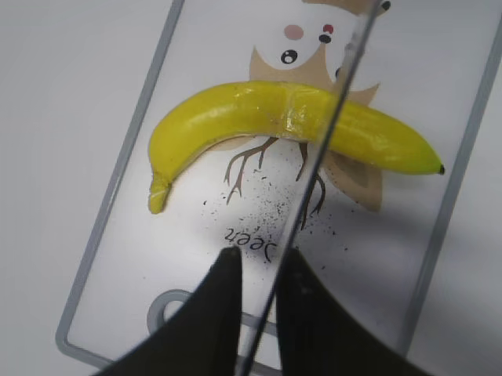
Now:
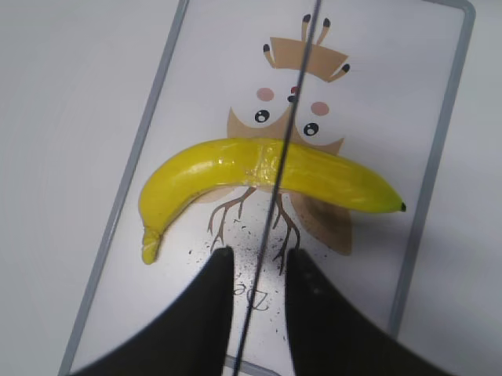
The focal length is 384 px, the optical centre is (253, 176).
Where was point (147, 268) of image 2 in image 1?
[155, 218]
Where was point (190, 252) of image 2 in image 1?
[204, 203]
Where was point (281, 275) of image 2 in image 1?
[302, 230]
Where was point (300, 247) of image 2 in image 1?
[325, 201]
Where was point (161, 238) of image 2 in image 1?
[171, 186]
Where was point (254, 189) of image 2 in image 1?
[277, 138]
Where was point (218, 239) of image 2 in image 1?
[235, 190]
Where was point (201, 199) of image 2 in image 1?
[218, 146]
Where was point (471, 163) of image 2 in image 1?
out of view
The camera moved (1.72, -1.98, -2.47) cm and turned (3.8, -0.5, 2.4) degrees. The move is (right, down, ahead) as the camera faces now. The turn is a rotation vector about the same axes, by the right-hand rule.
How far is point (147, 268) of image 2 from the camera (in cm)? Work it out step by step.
Same point in image 1: (155, 218)
Lens distortion: small
With the camera's turn undone = (155, 218) rotated by (-3.8, 0.5, -2.4) degrees = (160, 248)
Parallax in y = 248 - 268 = -20 px
Pixels from centre = 248 - 176 = 72 px
Depth = (focal length * move down - pixels from centre * move ahead) / parallax = (384 * (-1.98) - 72 * (-2.47)) / (-20) = (-760.32 - (-177.84)) / (-20) = -582.48 / (-20) = 29.1 cm
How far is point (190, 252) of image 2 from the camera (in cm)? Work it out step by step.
Same point in image 1: (204, 203)
Lens distortion: small
With the camera's turn undone = (204, 203) rotated by (-3.8, 0.5, -2.4) degrees = (209, 231)
Parallax in y = 231 - 252 = -21 px
Pixels from centre = 231 - 176 = 55 px
Depth = (focal length * move down - pixels from centre * move ahead) / parallax = (384 * (-1.98) - 55 * (-2.47)) / (-21) = (-760.32 - (-135.85)) / (-21) = -624.47 / (-21) = 29.7 cm
